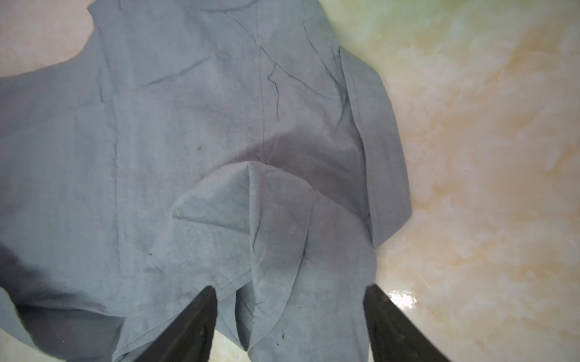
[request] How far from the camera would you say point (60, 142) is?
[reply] 29.5 cm
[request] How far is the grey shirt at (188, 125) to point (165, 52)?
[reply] 10.5 cm
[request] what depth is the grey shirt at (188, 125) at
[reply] 24.3 cm
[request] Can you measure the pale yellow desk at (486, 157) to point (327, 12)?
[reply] 20.3 cm
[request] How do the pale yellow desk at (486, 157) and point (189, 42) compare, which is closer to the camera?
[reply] the pale yellow desk at (486, 157)
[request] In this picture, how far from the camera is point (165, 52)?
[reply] 26.4 cm
